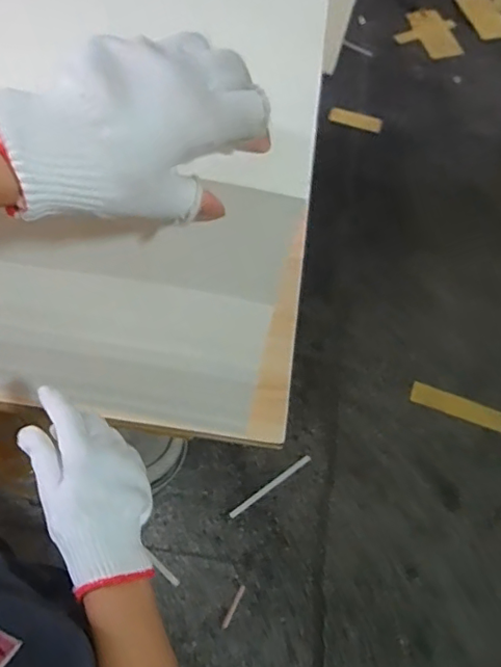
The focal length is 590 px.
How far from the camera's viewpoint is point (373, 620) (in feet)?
4.386

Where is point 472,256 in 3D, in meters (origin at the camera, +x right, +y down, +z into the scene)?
(0.662, -0.212, 1.908)

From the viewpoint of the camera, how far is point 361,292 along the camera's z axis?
1.725m

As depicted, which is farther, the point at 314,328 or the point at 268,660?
the point at 314,328

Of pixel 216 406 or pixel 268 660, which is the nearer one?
pixel 216 406

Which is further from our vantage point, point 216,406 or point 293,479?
point 293,479

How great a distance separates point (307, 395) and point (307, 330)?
18.7cm

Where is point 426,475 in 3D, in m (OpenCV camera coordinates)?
(0.445, 0.374, 1.508)

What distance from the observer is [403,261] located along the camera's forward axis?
1.841 meters

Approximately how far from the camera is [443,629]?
4.359 ft

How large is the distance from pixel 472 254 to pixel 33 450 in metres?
1.710

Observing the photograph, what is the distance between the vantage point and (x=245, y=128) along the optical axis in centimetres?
34.2

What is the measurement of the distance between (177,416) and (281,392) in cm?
12.9

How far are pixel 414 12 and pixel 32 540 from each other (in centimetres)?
237.3

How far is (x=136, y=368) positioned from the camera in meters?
0.562

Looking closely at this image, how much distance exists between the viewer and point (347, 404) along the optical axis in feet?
5.221

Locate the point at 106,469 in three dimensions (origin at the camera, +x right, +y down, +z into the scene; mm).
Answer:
(-110, 105, 427)

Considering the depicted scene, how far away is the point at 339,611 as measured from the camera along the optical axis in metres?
1.320

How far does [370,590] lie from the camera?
136.4 cm

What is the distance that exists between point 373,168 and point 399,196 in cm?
13.8

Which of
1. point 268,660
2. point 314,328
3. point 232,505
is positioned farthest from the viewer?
point 314,328

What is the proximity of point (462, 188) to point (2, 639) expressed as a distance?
2046 mm

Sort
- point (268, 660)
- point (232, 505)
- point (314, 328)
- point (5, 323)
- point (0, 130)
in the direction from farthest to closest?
point (314, 328) → point (232, 505) → point (268, 660) → point (5, 323) → point (0, 130)
